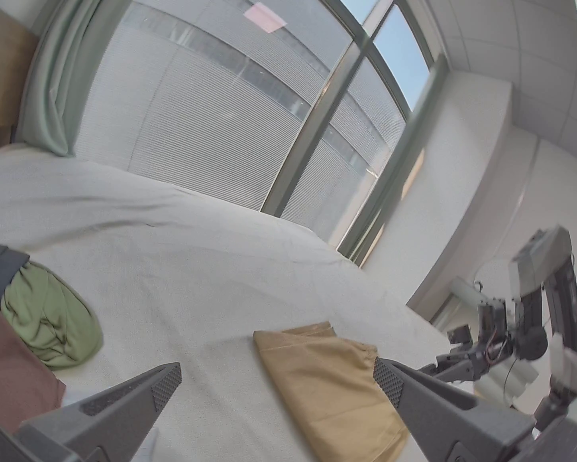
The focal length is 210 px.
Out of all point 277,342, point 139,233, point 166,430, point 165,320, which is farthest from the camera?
point 139,233

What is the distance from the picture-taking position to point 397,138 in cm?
198.8

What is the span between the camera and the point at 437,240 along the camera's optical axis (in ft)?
5.590

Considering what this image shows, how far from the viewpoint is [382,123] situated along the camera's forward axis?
1799 mm

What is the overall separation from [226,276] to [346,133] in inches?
62.63

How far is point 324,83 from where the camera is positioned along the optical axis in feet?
4.585

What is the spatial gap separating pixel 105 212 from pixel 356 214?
6.738ft

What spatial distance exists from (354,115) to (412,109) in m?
1.017

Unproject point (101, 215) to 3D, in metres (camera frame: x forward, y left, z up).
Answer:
(0.370, 0.426, 0.051)

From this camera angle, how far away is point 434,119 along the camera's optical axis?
74.21 inches

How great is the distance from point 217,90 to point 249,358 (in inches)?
50.39

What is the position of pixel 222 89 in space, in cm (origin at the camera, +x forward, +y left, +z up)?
(102.8, 35.5, 81.2)

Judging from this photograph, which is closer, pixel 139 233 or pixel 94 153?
pixel 139 233

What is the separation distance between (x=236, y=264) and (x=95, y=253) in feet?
1.038

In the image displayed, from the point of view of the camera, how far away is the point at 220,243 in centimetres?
57.7

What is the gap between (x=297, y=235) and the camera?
1263 mm

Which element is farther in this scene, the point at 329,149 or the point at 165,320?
the point at 329,149

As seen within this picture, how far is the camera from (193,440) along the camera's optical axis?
121 millimetres

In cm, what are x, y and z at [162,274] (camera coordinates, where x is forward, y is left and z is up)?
(32.5, 22.5, -7.3)

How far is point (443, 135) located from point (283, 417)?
2.606 m

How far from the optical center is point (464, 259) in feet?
5.981

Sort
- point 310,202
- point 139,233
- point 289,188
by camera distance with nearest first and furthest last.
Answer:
point 139,233 → point 289,188 → point 310,202
